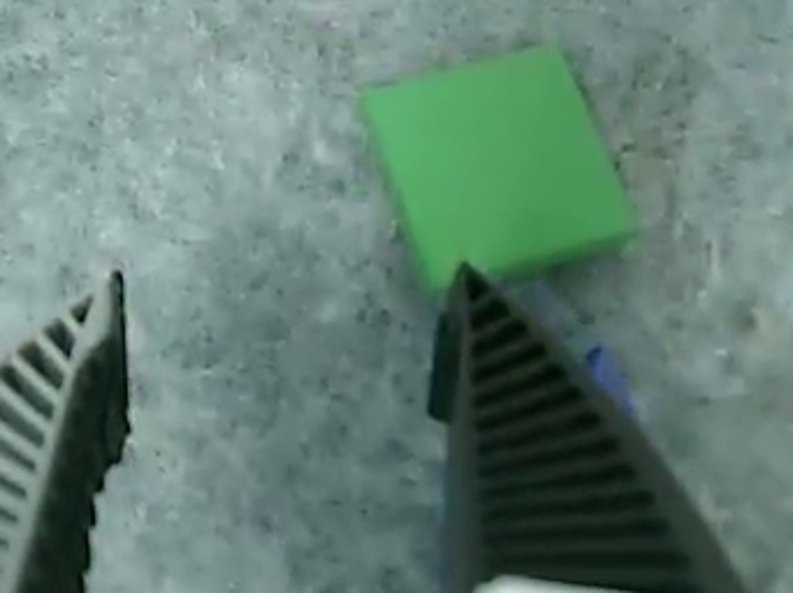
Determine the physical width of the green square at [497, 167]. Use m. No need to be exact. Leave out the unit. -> 0.03
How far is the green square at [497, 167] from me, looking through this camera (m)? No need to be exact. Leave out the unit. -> 0.17
